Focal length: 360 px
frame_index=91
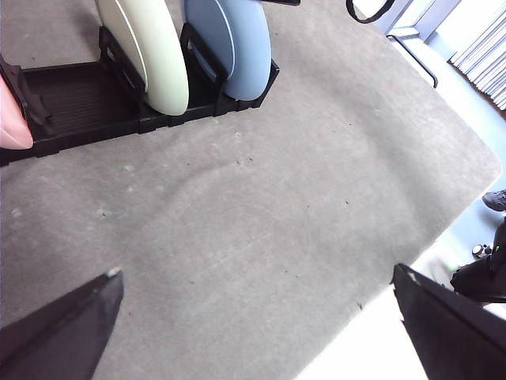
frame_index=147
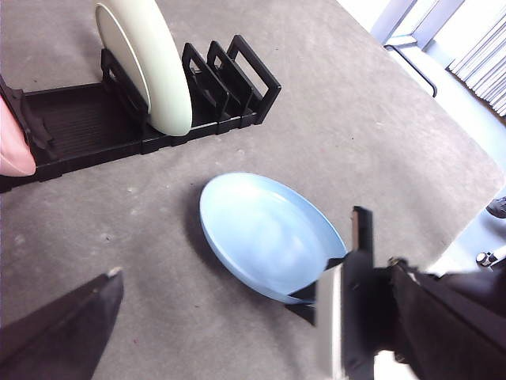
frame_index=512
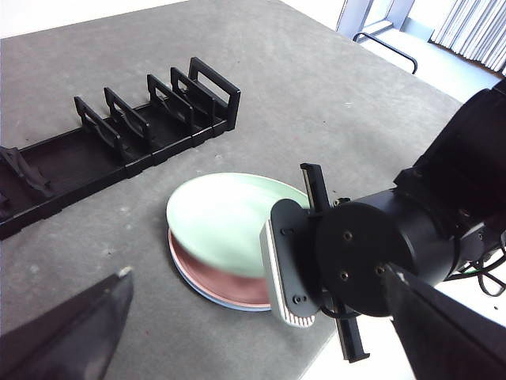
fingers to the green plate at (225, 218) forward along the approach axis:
33.3 cm
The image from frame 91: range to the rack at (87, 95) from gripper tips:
43.1 cm
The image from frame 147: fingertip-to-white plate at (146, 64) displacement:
10.9 cm to the left; 6.3 cm up; 26.3 cm forward
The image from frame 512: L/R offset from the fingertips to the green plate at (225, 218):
4.6 cm to the left
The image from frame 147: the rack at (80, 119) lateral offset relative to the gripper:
22.5 cm to the left
